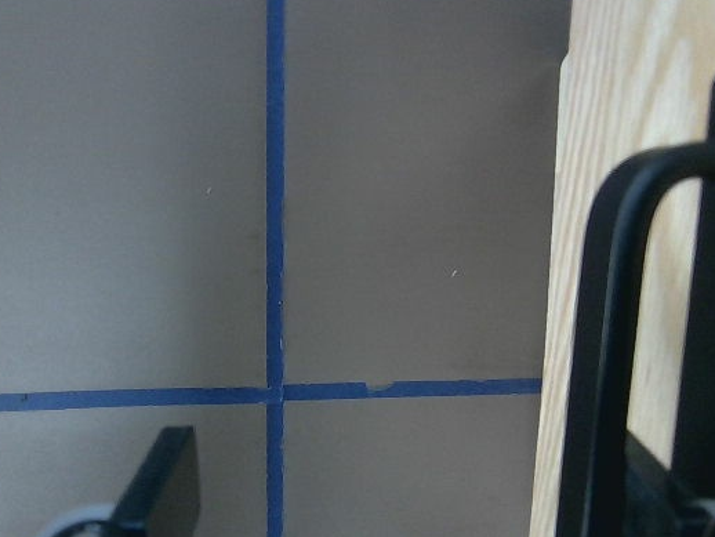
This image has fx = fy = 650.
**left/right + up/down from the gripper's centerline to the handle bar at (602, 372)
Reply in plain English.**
The alignment correction needed for the handle bar at (602, 372) in the tool frame is 3.7 centimetres to the right and 3.1 centimetres up.

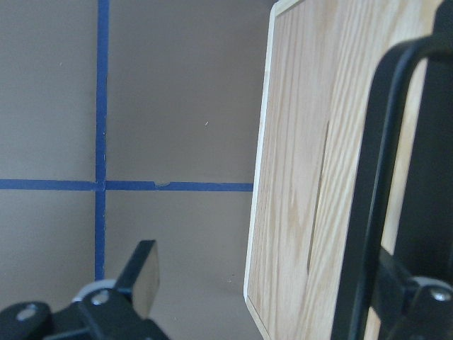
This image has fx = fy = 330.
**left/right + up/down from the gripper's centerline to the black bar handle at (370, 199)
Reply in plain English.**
The alignment correction needed for the black bar handle at (370, 199) in the tool frame is 3.8 centimetres to the right and 3.6 centimetres up.

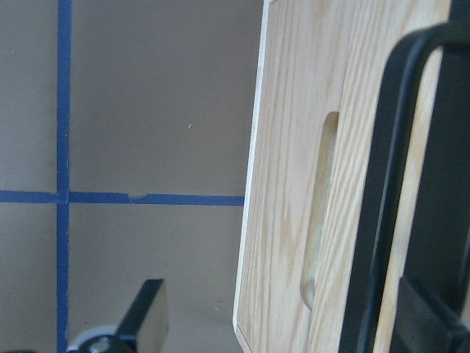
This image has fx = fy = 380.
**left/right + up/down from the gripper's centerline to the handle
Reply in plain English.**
The alignment correction needed for the handle in the tool frame is 3.4 centimetres to the right and 4.1 centimetres up.

